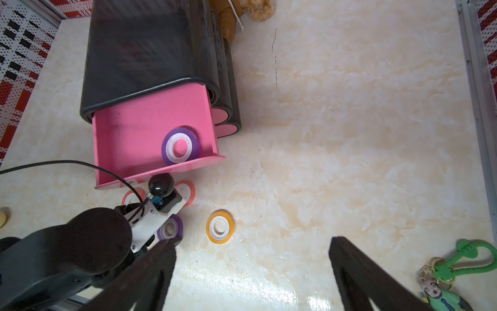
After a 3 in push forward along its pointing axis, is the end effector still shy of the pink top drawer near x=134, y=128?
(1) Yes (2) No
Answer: (1)
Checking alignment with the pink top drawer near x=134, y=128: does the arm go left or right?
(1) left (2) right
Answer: (1)
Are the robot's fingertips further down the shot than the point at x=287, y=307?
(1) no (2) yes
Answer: (1)
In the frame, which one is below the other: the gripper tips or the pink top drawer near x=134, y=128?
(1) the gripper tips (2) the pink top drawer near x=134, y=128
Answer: (1)
